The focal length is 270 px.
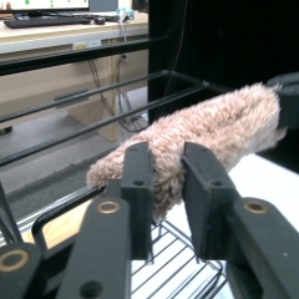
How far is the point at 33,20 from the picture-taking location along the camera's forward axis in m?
1.321

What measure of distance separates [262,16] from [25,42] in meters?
1.023

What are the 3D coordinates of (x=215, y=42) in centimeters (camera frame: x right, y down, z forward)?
(33.6, -55.0, 140.3)

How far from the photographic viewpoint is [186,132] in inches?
5.13

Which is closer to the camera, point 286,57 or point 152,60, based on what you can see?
point 286,57

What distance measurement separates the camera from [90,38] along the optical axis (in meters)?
1.320

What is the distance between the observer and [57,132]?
1819mm

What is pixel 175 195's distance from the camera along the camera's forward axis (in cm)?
9.8

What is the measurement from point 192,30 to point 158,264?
4.036ft

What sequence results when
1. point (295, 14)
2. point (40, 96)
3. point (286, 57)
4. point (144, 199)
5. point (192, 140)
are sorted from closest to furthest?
point (144, 199)
point (192, 140)
point (295, 14)
point (286, 57)
point (40, 96)

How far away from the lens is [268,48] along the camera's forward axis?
3.970 ft

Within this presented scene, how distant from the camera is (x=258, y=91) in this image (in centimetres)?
15.6

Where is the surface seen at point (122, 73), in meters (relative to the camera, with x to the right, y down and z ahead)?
(-0.158, -0.448, 1.571)

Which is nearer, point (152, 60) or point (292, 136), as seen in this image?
point (292, 136)

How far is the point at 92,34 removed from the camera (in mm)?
1322

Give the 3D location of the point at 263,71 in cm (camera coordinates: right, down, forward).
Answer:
(52.1, -35.7, 125.4)

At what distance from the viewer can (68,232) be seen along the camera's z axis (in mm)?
443

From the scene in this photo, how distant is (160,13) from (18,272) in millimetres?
1388

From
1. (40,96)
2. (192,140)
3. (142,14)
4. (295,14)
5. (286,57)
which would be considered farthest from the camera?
(142,14)

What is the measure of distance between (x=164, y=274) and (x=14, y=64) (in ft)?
2.630

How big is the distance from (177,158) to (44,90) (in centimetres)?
135.2

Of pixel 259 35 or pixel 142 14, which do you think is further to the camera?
pixel 142 14

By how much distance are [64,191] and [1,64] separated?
71.1 cm
